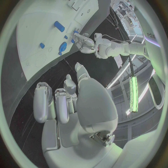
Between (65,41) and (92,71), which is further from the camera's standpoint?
(92,71)

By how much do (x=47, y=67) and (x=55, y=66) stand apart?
612mm

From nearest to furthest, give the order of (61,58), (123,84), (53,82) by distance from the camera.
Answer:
(61,58)
(53,82)
(123,84)

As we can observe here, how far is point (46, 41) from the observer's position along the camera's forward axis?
0.119m

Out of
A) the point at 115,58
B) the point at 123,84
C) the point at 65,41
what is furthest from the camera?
the point at 123,84

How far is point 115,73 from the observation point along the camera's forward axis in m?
1.030

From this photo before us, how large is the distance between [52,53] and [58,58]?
0.111 m

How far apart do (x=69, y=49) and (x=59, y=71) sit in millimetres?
566

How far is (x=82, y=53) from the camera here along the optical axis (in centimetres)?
91.4

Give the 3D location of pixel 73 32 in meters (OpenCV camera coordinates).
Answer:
(-0.053, -0.251, 0.215)

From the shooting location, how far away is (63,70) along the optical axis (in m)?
0.908

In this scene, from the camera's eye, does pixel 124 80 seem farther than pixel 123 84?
Yes

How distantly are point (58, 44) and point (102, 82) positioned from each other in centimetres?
111.0

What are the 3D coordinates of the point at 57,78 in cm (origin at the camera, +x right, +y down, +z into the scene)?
(-45.7, -8.3, 77.9)

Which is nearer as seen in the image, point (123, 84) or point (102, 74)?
point (102, 74)

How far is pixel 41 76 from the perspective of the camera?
22.83 inches

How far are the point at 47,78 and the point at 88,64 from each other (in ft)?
2.699

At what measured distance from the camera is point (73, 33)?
0.218 metres

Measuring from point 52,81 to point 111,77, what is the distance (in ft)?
4.255

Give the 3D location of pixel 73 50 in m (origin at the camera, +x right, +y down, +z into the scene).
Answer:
(-0.108, -0.320, 0.498)

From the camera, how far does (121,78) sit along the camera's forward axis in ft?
7.837

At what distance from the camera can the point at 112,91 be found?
260.2 cm

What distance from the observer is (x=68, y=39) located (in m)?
0.256
